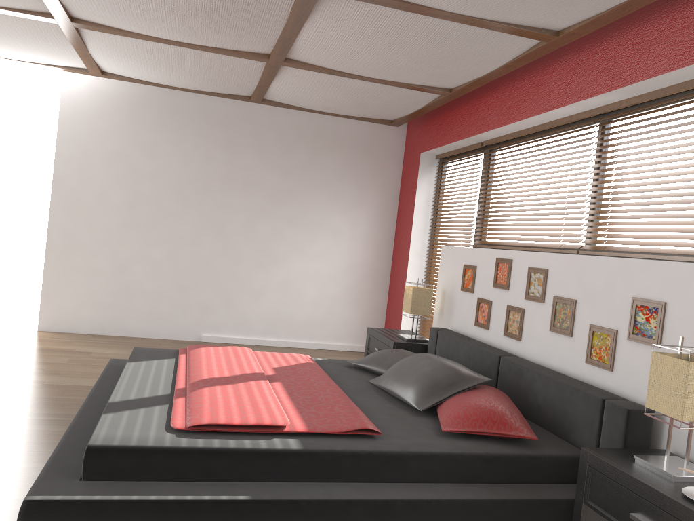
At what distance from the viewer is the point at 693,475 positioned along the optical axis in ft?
6.94

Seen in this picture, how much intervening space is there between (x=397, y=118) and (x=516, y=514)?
4169 millimetres

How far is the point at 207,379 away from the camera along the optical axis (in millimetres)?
3035

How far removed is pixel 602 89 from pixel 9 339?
4922mm

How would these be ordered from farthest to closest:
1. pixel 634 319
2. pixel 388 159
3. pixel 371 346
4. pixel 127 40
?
pixel 388 159
pixel 371 346
pixel 127 40
pixel 634 319

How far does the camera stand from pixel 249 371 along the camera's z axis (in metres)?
3.33

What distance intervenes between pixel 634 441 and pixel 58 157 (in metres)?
5.24

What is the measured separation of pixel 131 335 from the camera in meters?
5.84

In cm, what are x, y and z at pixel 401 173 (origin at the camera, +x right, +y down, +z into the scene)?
(58, -93, 644)

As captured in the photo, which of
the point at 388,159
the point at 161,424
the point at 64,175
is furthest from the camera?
the point at 388,159

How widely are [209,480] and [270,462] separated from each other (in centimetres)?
23

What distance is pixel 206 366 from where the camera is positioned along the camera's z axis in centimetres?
332

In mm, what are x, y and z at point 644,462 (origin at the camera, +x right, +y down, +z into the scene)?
(1104, 747, 2228)

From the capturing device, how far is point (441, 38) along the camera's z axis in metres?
3.42

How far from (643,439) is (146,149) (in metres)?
4.90

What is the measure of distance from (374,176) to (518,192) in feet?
7.29

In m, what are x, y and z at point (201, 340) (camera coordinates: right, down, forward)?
(-1.45, 0.80, 6.00)

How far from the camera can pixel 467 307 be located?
4.42 m

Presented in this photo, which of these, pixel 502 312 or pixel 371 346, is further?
pixel 371 346

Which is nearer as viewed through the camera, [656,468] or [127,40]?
[656,468]

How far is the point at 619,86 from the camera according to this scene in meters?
3.19

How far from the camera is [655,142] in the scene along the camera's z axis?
3.16 m
